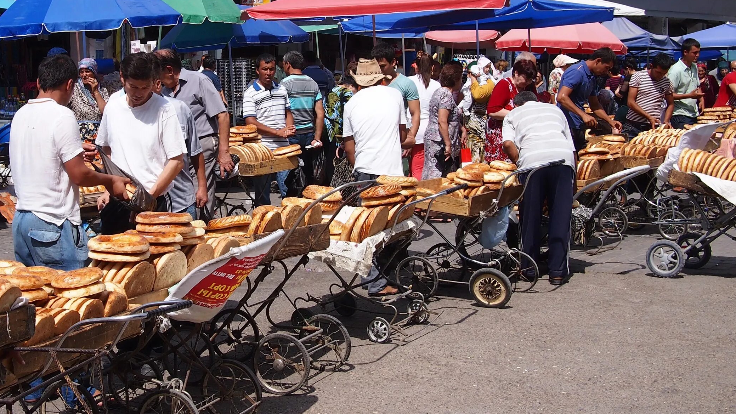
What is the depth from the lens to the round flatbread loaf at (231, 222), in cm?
568.0
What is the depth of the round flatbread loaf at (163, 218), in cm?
495.3
